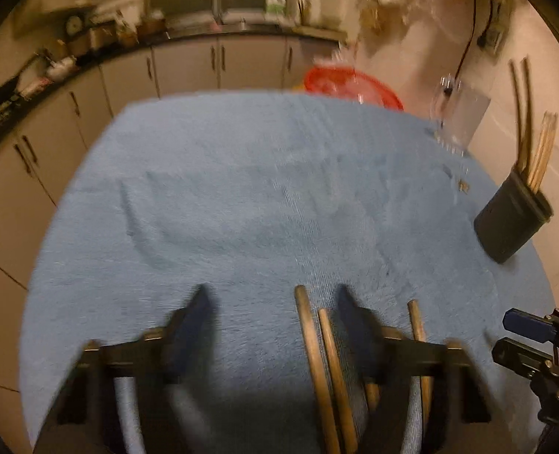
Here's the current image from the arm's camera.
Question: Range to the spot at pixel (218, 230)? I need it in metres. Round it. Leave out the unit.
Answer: 0.16

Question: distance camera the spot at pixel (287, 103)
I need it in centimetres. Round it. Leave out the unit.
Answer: 32

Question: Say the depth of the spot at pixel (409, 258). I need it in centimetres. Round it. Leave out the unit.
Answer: 17

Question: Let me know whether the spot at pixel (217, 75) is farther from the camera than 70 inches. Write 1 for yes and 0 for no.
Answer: 0

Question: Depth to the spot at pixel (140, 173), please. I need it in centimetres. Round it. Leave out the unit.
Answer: 19

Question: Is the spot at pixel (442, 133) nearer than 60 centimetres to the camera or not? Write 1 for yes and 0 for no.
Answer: 1

